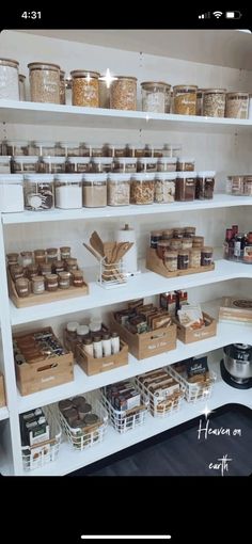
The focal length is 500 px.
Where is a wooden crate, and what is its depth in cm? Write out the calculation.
Location: (44, 296)
Endpoints: (10, 296), (88, 293)
Size in pixels = sqrt((88 - 10)^2 + (296 - 293)^2) = 78 px
Real size ≈ 33.5 cm
Depth = focal length * real size / size in pixels = 500 * 33.5 / 78 = 214.7 cm
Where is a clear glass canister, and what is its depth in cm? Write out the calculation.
Location: (44, 82)
Endpoints: (41, 62), (48, 101)
Size in pixels = sqrt((48 - 41)^2 + (101 - 62)^2) = 40 px
Real size ≈ 15.2 cm
Depth = focal length * real size / size in pixels = 500 * 15.2 / 40 = 190.0 cm
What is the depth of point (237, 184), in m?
2.62
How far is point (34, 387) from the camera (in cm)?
217.6
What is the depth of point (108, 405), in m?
2.59
